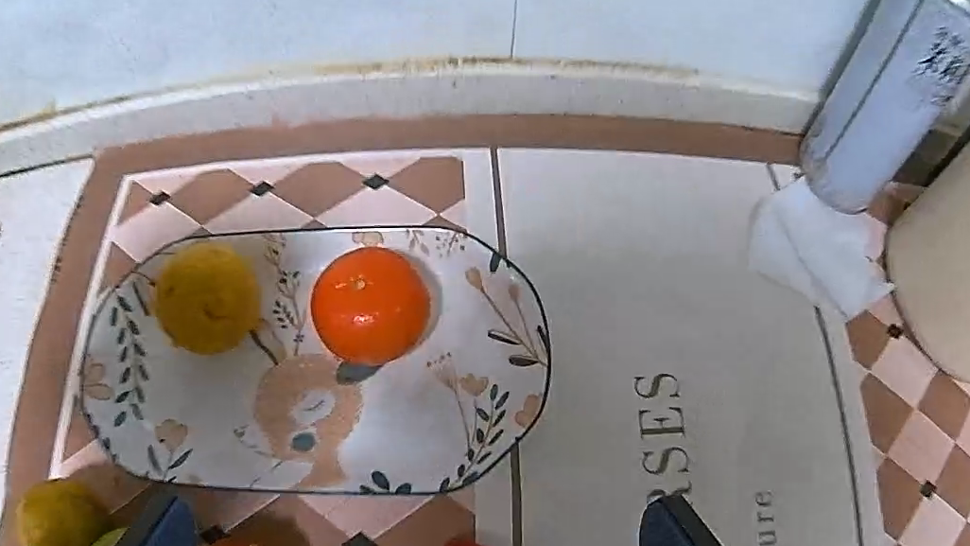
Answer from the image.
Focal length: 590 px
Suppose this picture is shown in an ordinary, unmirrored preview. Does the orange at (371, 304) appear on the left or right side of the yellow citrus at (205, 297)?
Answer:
right
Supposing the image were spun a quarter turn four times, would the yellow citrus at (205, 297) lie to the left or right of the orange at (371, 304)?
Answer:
left
